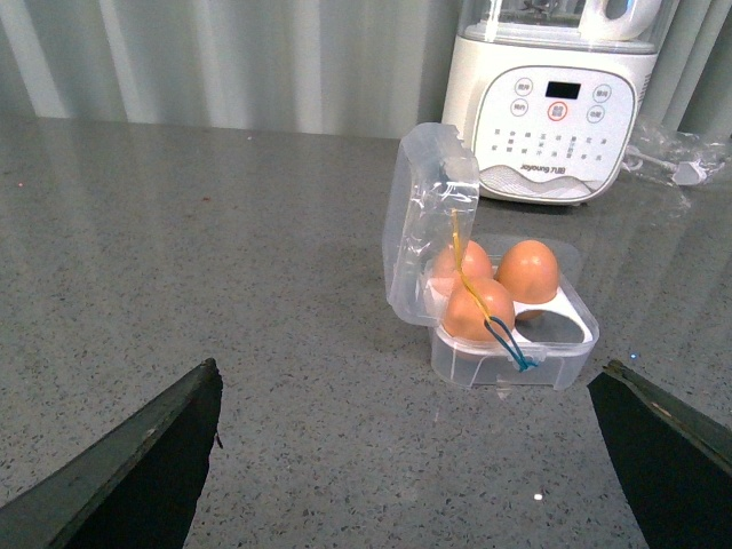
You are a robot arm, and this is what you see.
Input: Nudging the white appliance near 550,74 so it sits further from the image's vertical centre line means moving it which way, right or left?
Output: right
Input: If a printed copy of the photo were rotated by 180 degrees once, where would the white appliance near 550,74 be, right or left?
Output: left
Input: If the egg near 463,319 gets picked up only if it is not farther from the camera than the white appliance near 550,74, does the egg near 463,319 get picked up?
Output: yes
